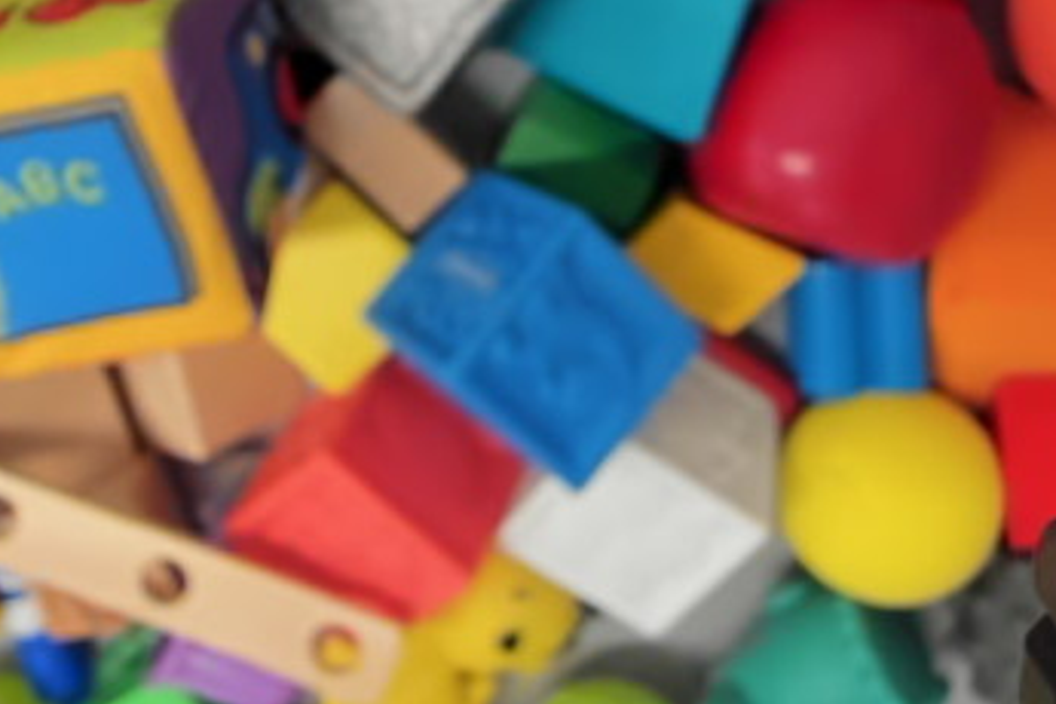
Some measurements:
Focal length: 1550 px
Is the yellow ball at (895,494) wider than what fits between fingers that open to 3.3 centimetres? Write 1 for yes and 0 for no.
1
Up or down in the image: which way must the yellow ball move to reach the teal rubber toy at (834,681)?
down
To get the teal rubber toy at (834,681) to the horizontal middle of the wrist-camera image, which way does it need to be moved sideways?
left
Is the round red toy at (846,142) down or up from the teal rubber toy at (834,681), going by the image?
up
